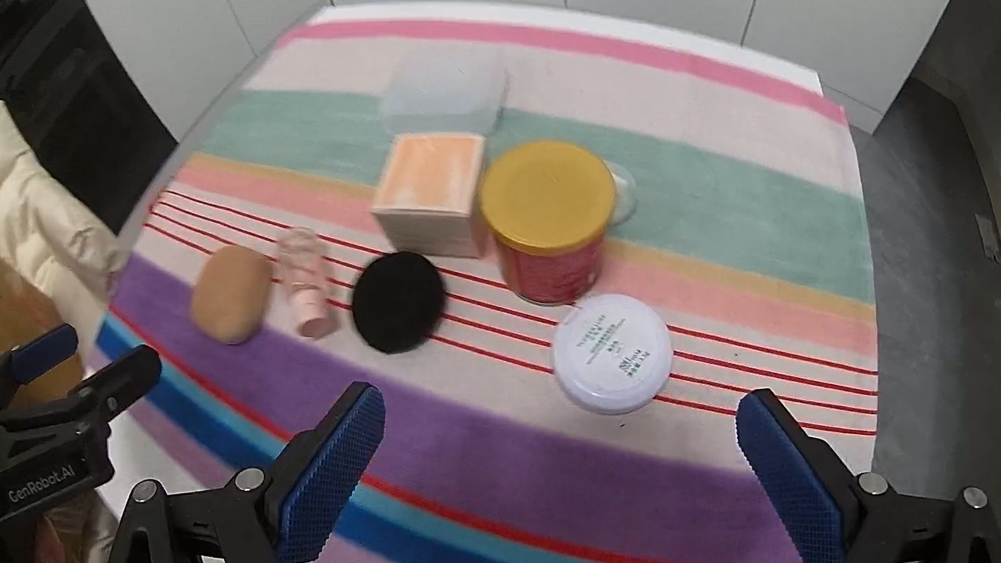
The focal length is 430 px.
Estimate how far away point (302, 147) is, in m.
0.276
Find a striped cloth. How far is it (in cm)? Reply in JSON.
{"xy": [511, 517], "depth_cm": 17.0}
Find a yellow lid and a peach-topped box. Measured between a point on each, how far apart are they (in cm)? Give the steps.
Yellow lid: pixel (546, 198), depth ≈ 17.6 cm
Peach-topped box: pixel (425, 211), depth ≈ 19.5 cm
Difference in the image plane ≈ 5.8 cm
Depth difference = 19.5 - 17.6 = 1.9 cm
Total distance = √(difference in the image plane² + depth difference²) = √(5.8² + 1.9²) = 6.1 cm
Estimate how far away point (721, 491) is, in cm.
17.3
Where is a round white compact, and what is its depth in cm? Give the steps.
Location: (612, 347)
Edges: (602, 294), (622, 412)
Size in the image = √((622 - 602)² + (412 - 294)²) = 120 px
Actual size ≈ 5.6 cm
Distance = focal length · actual size / size in the image = 430 · 5.6 / 120 = 20.1 cm
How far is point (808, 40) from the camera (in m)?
0.808
